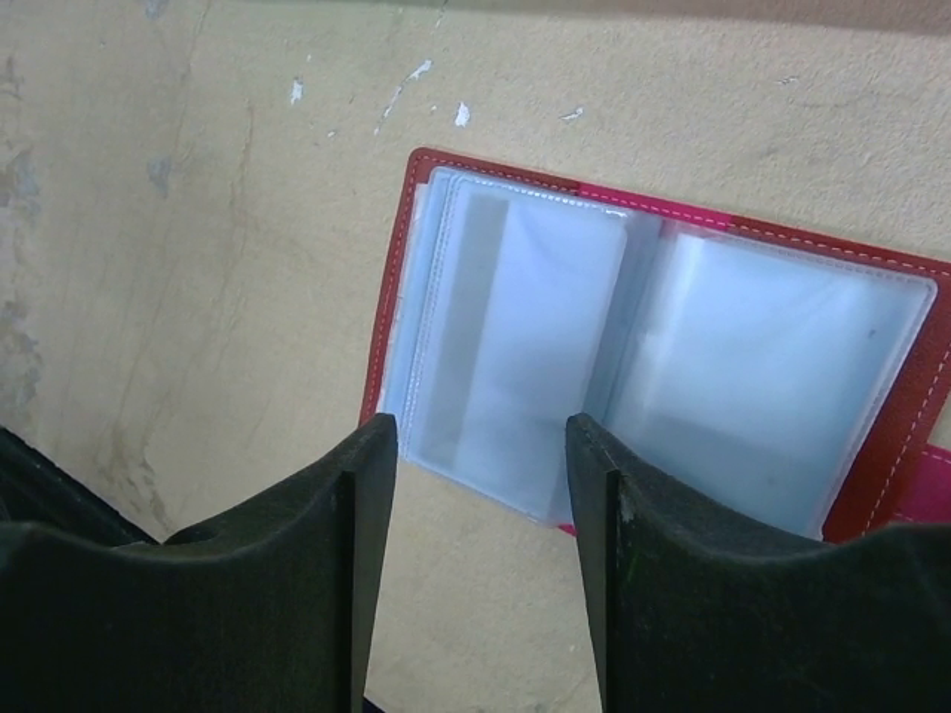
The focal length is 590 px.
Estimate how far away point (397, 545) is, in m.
0.223
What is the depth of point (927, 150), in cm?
13.2
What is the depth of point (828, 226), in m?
0.143
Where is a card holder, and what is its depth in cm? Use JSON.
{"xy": [740, 357], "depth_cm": 15.1}
